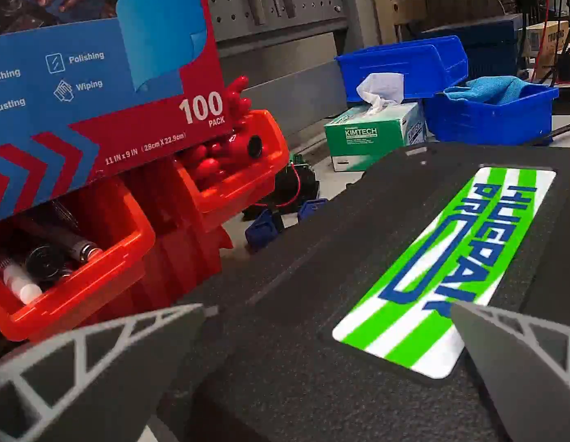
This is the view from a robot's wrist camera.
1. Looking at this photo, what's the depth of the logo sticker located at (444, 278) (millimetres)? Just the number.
142
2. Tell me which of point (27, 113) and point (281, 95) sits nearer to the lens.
point (27, 113)
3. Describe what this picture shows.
A gripper's two lattice-patterned fingers reach over a black surface with a green and white striped label, in a cluttered workshop with coloured storage bins and boxes.
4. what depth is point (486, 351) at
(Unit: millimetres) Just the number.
90
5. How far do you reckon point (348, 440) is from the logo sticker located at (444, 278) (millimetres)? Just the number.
71
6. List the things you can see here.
Two gripper fingers, a black surface with a striped label, orange-red bins holding small items, blue bins, a blue cloth, a tissue box and a large red and blue box.
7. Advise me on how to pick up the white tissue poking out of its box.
Pinch the exposed tissue gently and pull it straight out while keeping the box steady.
